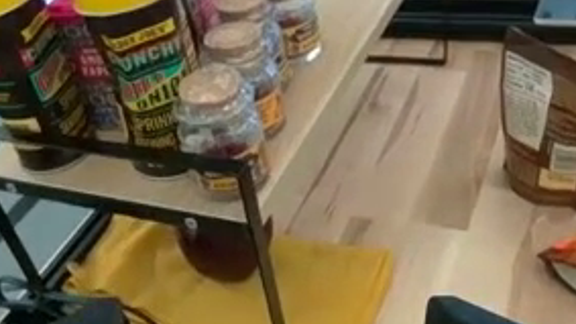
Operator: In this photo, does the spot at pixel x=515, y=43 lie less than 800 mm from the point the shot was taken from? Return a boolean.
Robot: True
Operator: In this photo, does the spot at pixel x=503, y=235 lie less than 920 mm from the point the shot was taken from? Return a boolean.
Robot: True
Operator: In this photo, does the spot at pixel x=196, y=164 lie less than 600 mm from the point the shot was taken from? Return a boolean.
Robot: True
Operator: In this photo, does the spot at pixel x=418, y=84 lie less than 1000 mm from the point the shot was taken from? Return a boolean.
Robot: True
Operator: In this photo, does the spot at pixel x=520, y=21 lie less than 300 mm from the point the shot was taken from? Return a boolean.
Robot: False
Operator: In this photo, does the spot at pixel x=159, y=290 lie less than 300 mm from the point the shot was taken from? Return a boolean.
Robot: False
